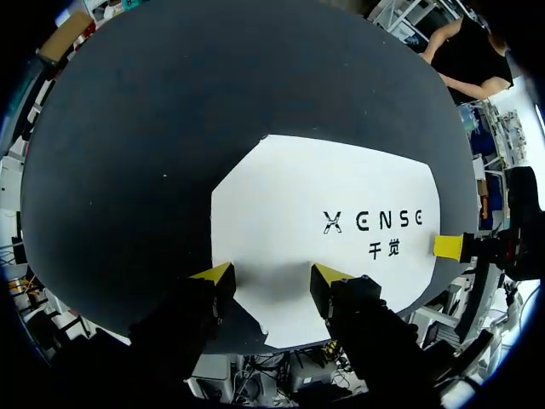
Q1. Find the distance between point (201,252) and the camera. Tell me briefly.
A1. Around 13.7 cm.

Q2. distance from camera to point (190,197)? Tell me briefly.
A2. Around 14.0 cm.

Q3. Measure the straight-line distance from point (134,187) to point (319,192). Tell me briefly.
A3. Roughly 17.4 cm.

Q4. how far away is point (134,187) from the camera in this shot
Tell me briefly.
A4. Somewhere near 13.0 cm.

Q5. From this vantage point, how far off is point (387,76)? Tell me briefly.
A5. Depth: 21.2 cm.

